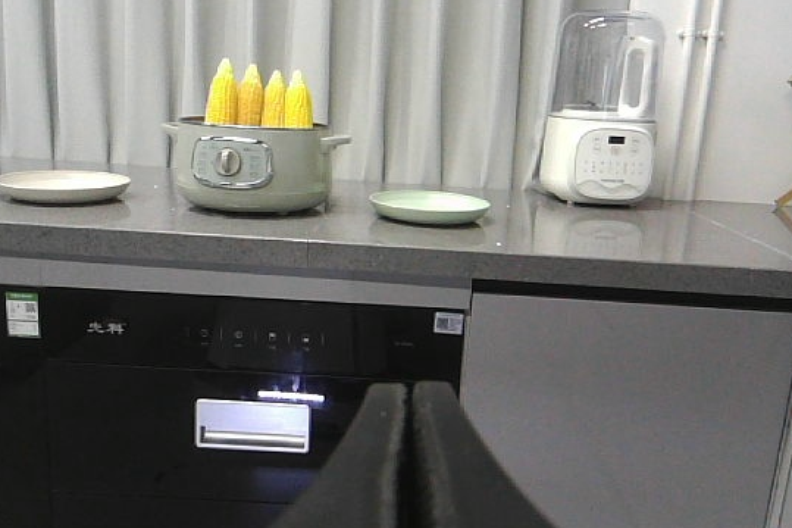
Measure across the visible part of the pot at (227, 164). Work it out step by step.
Actual size: about 23.7 cm
Opposite edges: (172, 161), (329, 172)
Size in the image = sqrt((329 - 172)^2 + (172 - 161)^2) = 157 px
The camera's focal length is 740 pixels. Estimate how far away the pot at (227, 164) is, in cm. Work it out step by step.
Distance = focal length * actual size / size in the image = 740 * 23.7 / 157 = 111.7 cm
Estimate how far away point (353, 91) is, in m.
1.591
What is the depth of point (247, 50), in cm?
153.6
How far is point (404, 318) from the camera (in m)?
1.023
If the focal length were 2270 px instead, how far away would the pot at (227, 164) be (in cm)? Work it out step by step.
Distance = focal length * actual size / size in the image = 2270 * 23.7 / 157 = 342.7 cm
